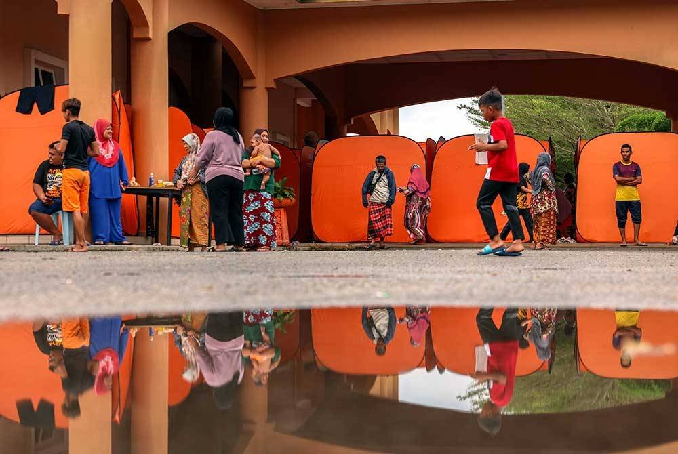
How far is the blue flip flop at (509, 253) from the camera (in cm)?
989.8
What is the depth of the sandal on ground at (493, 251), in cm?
980.5
